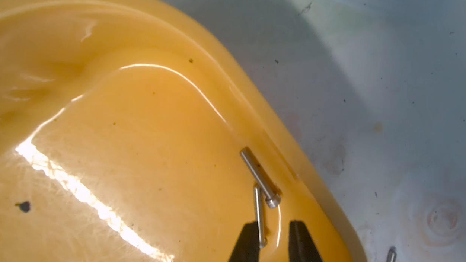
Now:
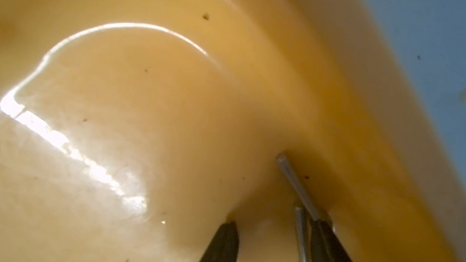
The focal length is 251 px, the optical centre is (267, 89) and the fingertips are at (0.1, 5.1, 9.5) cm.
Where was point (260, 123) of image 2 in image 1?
[227, 128]
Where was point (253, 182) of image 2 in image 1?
[222, 169]
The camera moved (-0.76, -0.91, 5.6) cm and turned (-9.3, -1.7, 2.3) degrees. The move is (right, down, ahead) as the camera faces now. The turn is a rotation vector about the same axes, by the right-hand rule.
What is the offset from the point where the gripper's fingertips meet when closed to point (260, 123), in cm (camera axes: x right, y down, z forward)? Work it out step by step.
Same point in image 1: (227, 128)
Lens distortion: small, but non-square pixels can throw off triangulation
Depth by eye ≈ 8.9 cm
Right of the camera = (x - centre x) * depth / focal length = (260 - 267) * 8.9 / 251 = -0.2 cm
Down from the camera = (y - centre y) * depth / focal length = (123 - 89) * 8.9 / 251 = 1.2 cm
Offset = (right, down, depth) - fingertips = (-0.2, 1.2, 8.9) - (0.1, 5.1, 9.5) = (-0.3, -3.9, -0.6) cm
Would closing now pinch that exact spot? no
